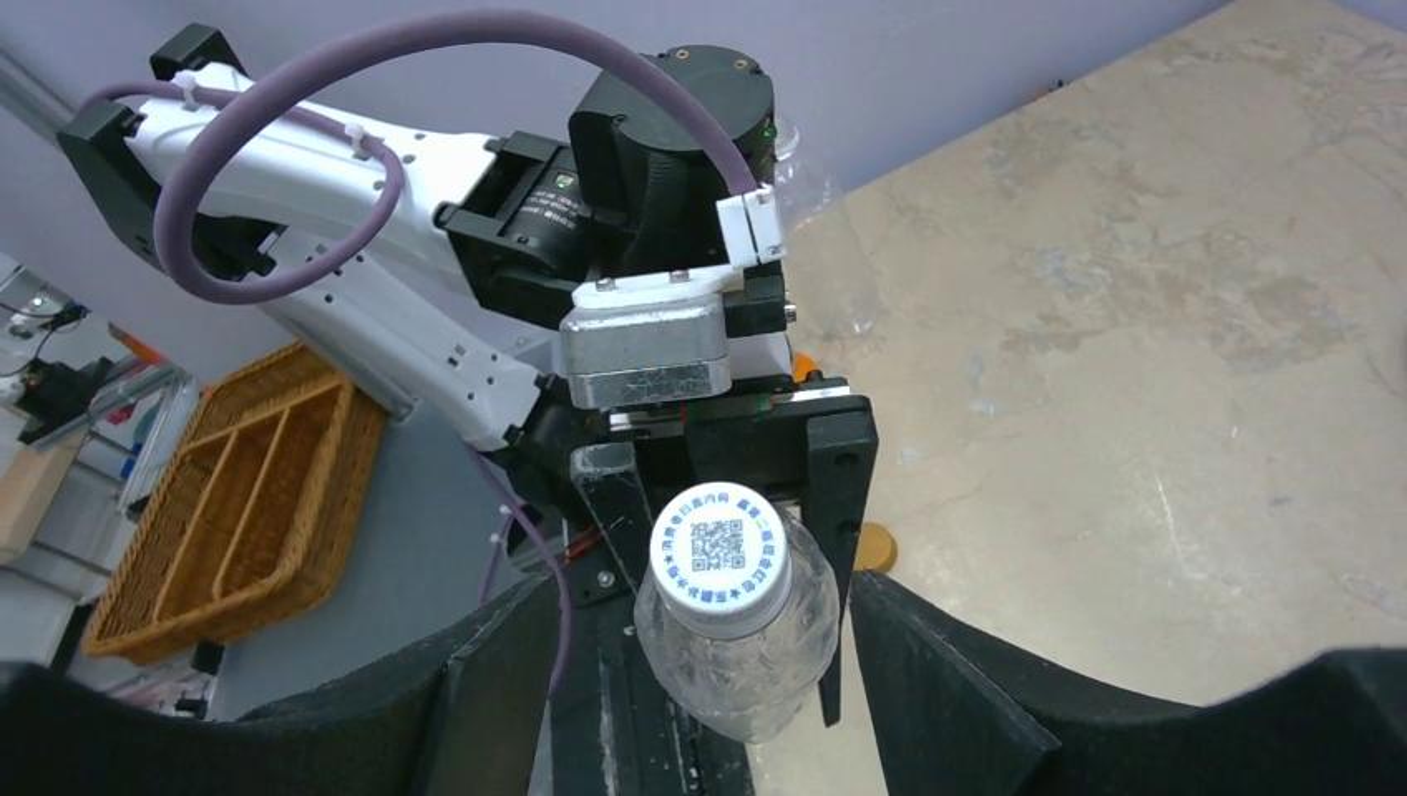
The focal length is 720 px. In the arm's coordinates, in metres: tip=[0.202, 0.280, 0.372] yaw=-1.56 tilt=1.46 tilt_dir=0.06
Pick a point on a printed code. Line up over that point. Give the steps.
Printed code: pixel (715, 551)
Where the gripper would land: (710, 589)
Error right in the image: about 0.002 m
Error up in the image: about 0.007 m
Image right, in the arm's axes = (cos(yaw), sin(yaw)) = (cos(-1.56), sin(-1.56)) = (0.011, -1.000)
Image up, in the arm's axes = (-sin(yaw), cos(yaw)) = (1.000, 0.011)
Move = error right * image right + error up * image up = 0.002 * (0.011, -1.000) + 0.007 * (1.000, 0.011) = (0.007, -0.002) m
Goal = tip + move = (0.202, 0.280) + (0.007, -0.002) = (0.209, 0.278) m
Distance to move = sqrt(0.007^2 + (-0.002)^2) = 0.007 m
Already lined up (within 0.02 m)? 0.007 < 0.02, so yes
